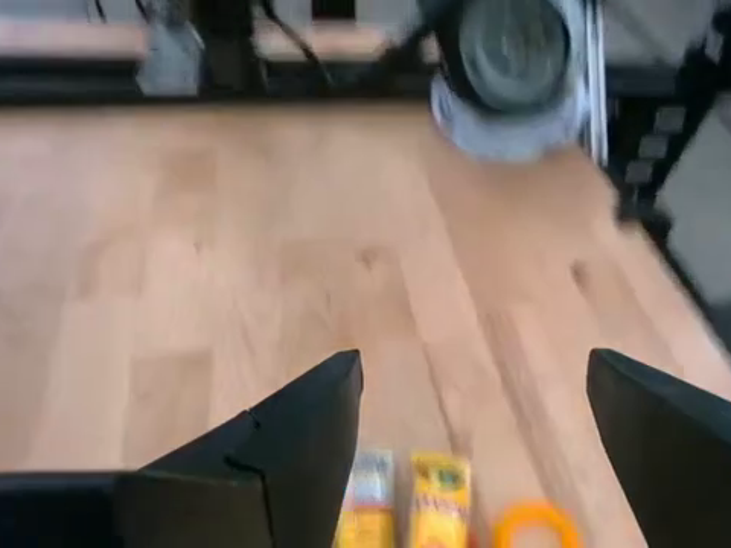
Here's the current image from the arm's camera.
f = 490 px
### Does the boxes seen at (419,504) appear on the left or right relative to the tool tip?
left

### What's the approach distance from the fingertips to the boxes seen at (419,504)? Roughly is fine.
10 centimetres

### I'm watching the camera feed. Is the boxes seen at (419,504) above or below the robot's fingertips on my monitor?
below

